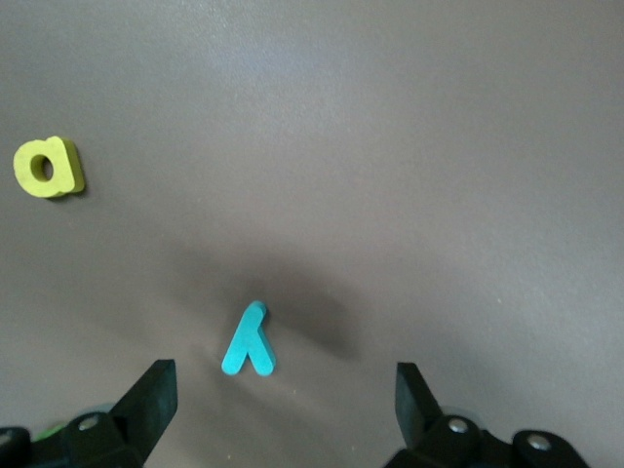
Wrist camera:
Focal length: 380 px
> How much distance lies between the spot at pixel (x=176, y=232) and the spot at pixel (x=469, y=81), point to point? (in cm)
14.4 centimeters.
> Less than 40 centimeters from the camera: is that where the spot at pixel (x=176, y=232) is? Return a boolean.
True
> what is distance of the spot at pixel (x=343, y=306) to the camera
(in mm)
174 millimeters.
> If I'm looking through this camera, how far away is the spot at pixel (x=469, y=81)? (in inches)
6.3 inches.
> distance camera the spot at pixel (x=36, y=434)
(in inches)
7.3 inches.
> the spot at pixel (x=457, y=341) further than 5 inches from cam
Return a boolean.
True
